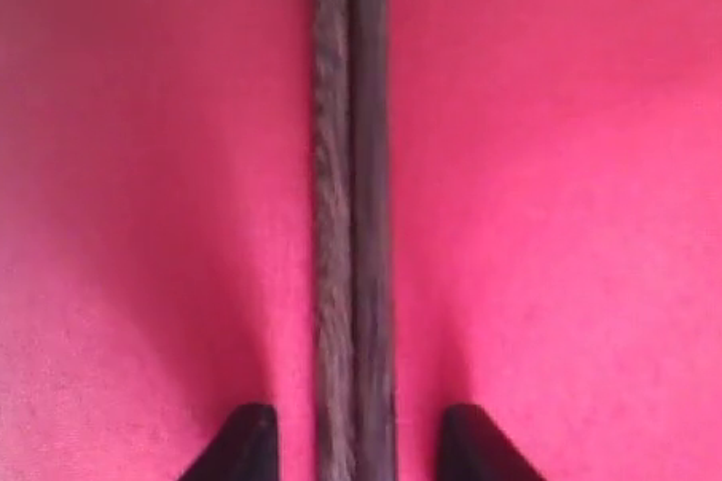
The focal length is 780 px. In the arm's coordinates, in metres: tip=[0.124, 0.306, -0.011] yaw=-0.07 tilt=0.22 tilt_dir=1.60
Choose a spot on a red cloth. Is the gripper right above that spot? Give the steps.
Red cloth: pixel (631, 77)
Spot straight below the gripper: (353, 445)
Offset right in the image ≈ 0.041 m
Offset up in the image ≈ 0.058 m
Image right, in the arm's axes = (cos(yaw), sin(yaw)) = (cos(-0.07), sin(-0.07)) = (0.998, -0.070)
Image up, in the arm's axes = (-sin(yaw), cos(yaw)) = (0.070, 0.998)
Move = offset right · image right + offset up · image up = 0.041 · (0.998, -0.070) + 0.058 · (0.070, 0.998) = (0.045, 0.055) m
New position = tip + move = (0.124, 0.306) + (0.045, 0.055) = (0.169, 0.361) m
Distance to move = √(0.045² + 0.055²) = 0.071 m
Lined up (within 0.02 m)? 0.071 ≥ 0.02, so no
